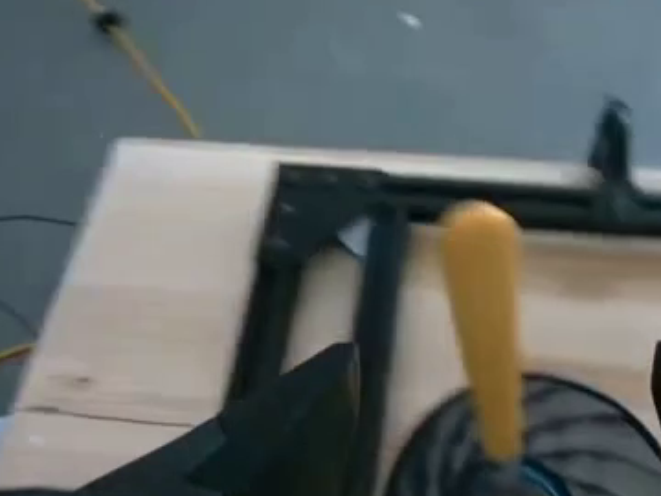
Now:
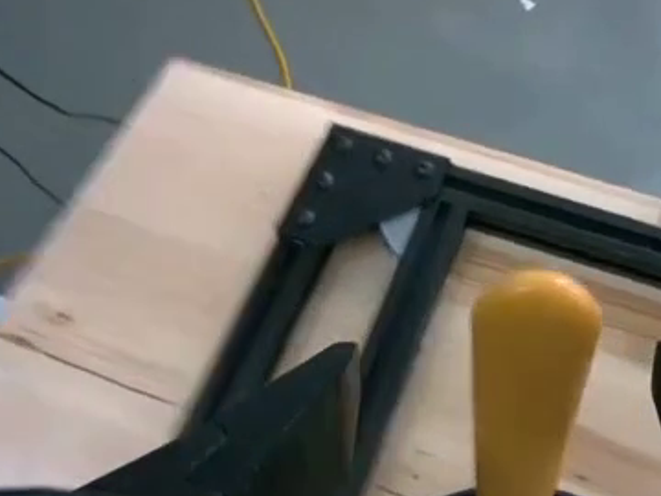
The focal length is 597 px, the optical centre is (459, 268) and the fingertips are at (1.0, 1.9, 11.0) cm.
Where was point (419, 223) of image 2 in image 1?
[371, 227]
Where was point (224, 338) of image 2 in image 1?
[232, 363]
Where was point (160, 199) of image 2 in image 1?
[143, 260]
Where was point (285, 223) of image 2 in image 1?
[261, 253]
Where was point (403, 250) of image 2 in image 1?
[365, 253]
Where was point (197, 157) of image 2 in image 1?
[166, 217]
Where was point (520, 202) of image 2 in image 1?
[447, 192]
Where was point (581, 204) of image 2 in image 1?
[496, 183]
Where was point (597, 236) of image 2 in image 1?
[516, 204]
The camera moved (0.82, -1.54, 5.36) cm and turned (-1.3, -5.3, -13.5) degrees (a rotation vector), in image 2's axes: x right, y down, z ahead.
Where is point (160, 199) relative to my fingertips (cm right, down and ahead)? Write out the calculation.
In image 1: (143, 260)
Lens distortion: small
With the camera's turn undone = (143, 260) rotated by (1.3, 5.3, 13.5) degrees = (221, 183)
Shift in x = 221 - 160 = 61 px
Pixels from centre = 221 - 459 = -238 px
Depth = (focal length · move right - pixels from centre · move ahead) / shift = (597 · 0.82 - (-238) · 5.36) / 61 = (489.54 - (-1275.68)) / 61 = 1765.22 / 61 = 28.9 cm
Right of the camera = (x - centre x) · depth / focal length = (160 - 459) · 28.9 / 597 = -14.5 cm
Down from the camera = (y - centre y) · depth / focal length = (199 - 268) · 28.9 / 597 = -3.3 cm
Offset = (right, down, depth) - fingertips = (-14.5, -3.3, 28.9) - (1.0, 1.9, 11.0) = (-15.5, -5.2, 17.9) cm
Between the fingers? no
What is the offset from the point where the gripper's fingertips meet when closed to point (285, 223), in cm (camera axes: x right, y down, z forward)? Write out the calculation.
In image 1: (261, 253)
Lens distortion: small
With the camera's turn undone = (261, 253) rotated by (1.3, 5.3, 13.5) degrees = (330, 202)
Shift in x = 330 - 285 = 45 px
Pixels from centre = 330 - 459 = -129 px
Depth = (focal length · move right - pixels from centre · move ahead) / shift = (597 · 0.82 - (-129) · 5.36) / 45 = (489.54 - (-691.44)) / 45 = 1180.98 / 45 = 26.2 cm
Right of the camera = (x - centre x) · depth / focal length = (285 - 459) · 26.2 / 597 = -7.6 cm
Down from the camera = (y - centre y) · depth / focal length = (223 - 268) · 26.2 / 597 = -2.0 cm
Offset = (right, down, depth) - fingertips = (-7.6, -2.0, 26.2) - (1.0, 1.9, 11.0) = (-8.6, -3.9, 15.2) cm
Between the fingers? no
